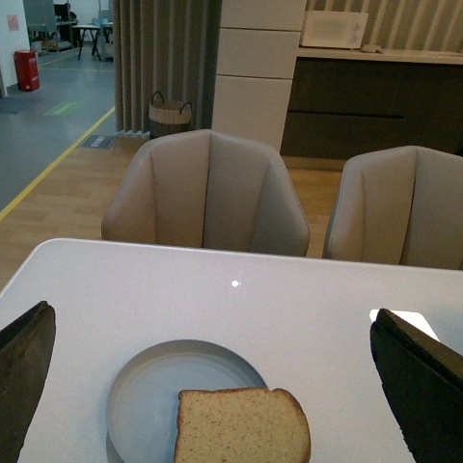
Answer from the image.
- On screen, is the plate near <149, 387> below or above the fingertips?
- Below.
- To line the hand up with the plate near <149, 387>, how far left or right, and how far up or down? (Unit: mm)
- 43mm to the left, then 344mm down.
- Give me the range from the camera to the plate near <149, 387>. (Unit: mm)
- 493mm.
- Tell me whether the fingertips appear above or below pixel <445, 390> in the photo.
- Above.
